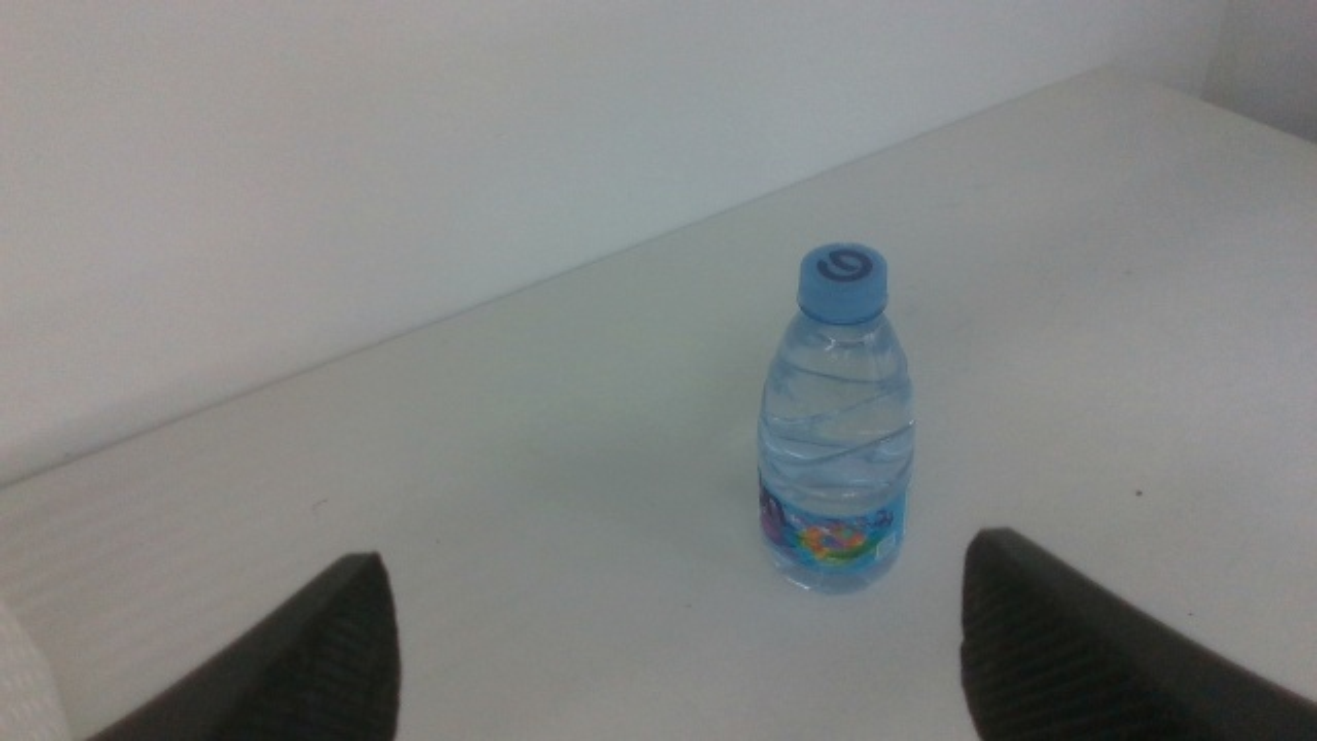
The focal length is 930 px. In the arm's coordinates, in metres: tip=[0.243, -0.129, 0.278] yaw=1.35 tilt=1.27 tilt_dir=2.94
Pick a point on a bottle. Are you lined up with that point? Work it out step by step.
Bottle: pixel (834, 422)
Spot straight below the gripper: below the picture
Offset right in the picture ≈ 0.052 m
Offset up in the picture ≈ 0.182 m
Picture right, in the arm's axes = (cos(yaw), sin(yaw)) = (cos(1.35), sin(1.35)) = (0.219, 0.976)
Picture up, in the arm's axes = (-sin(yaw), cos(yaw)) = (-0.976, 0.219)
Move = offset right * picture right + offset up * picture up = 0.052 * (0.219, 0.976) + 0.182 * (-0.976, 0.219) = (-0.166, 0.091) m
New position = tip + move = (0.243, -0.129) + (-0.166, 0.091) = (0.077, -0.038) m
Distance to move = sqrt((-0.166)^2 + 0.091^2) = 0.189 m
Lined up (within 0.02 m)? 0.189 >= 0.02, so no
